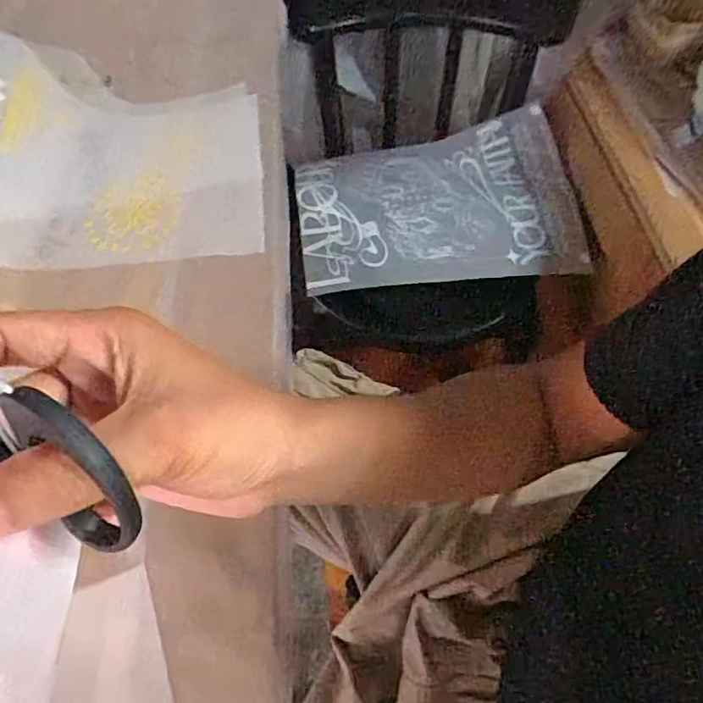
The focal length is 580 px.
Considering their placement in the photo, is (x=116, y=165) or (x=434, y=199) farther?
(x=434, y=199)

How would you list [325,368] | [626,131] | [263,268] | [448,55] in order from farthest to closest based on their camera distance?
[448,55]
[626,131]
[325,368]
[263,268]

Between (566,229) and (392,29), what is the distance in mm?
379

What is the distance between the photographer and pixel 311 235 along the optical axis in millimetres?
850

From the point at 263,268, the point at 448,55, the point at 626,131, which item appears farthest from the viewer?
the point at 448,55

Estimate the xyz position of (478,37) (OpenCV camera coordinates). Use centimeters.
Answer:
(18.9, -46.8, 87.1)

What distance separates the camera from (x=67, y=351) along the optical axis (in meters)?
0.208

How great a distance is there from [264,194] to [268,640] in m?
0.327

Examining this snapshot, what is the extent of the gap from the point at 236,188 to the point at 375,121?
611 mm

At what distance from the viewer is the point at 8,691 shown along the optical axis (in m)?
0.165

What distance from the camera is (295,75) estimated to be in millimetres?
872

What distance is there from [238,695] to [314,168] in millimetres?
795

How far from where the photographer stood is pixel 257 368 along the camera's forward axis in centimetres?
41.4

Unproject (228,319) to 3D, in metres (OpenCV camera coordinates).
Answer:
(-0.089, -0.023, 0.423)

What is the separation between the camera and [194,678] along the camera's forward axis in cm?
29.9

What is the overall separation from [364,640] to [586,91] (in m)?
0.783

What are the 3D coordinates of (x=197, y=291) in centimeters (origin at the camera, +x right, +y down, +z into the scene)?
(-11.4, -4.4, 43.2)

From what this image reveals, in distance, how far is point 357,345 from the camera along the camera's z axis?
835 millimetres

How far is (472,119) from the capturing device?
39.95 inches

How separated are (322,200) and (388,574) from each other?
57.3cm

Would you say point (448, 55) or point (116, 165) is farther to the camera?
point (448, 55)

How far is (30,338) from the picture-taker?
0.203 meters

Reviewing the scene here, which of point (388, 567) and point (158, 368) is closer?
point (158, 368)
